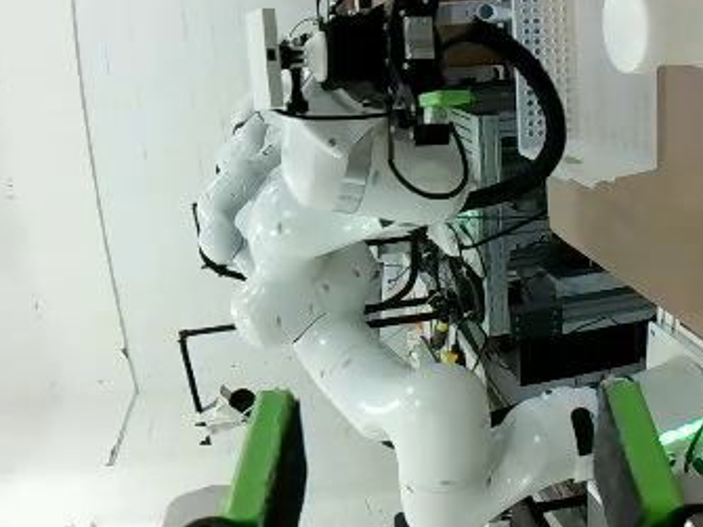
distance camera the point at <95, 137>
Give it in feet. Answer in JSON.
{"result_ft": 14.9}

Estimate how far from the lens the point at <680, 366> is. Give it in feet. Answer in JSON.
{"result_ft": 2.9}

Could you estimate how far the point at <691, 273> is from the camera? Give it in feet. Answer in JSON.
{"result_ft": 2.1}

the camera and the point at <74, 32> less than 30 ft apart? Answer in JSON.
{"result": true}

